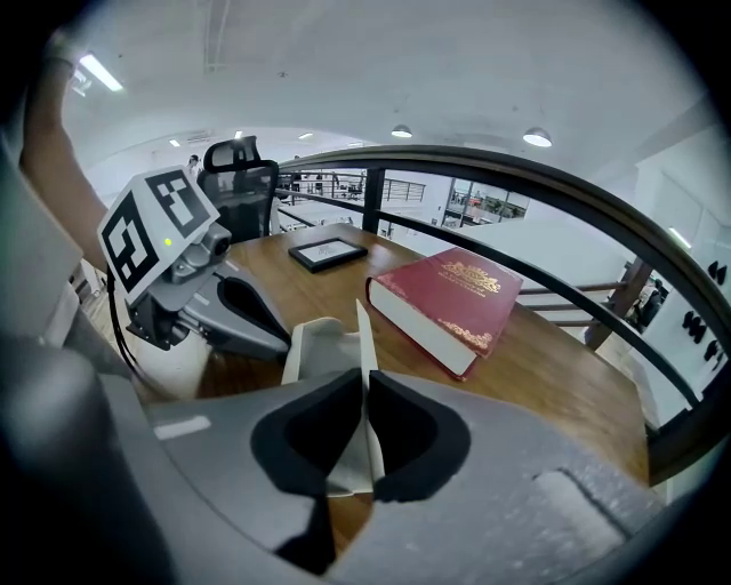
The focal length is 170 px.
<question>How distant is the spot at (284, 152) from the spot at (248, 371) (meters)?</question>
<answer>Approx. 5.635 m</answer>
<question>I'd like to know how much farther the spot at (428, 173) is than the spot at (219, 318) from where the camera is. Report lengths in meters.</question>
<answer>Approx. 0.294 m</answer>
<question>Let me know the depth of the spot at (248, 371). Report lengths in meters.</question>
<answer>Approx. 0.148 m</answer>
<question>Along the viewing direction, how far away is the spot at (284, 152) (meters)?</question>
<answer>Approx. 3.750 m</answer>
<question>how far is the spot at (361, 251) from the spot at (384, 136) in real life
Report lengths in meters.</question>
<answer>Approx. 5.457 m</answer>
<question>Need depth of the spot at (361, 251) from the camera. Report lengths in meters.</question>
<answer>Approx. 0.394 m</answer>
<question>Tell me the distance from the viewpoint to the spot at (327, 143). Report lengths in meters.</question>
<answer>Approx. 3.969 m</answer>
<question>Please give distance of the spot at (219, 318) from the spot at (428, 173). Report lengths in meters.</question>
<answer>Approx. 0.535 m</answer>
